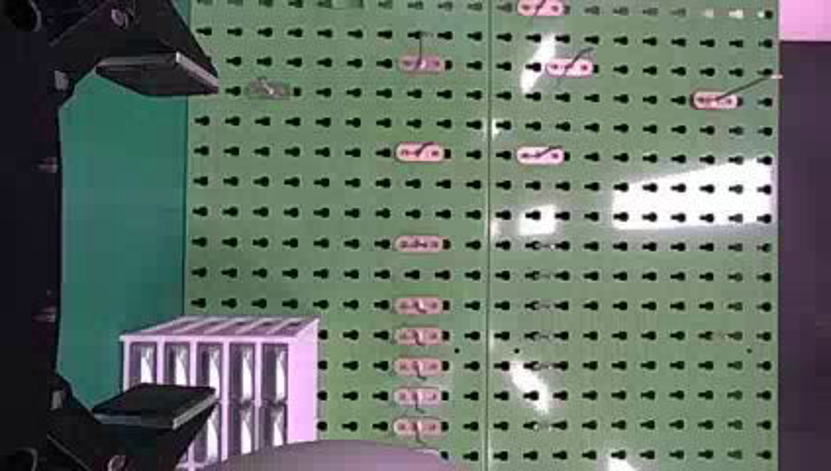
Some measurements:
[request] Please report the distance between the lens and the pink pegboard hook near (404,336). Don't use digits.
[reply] Sixty-nine centimetres.
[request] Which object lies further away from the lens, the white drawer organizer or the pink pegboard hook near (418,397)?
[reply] The pink pegboard hook.
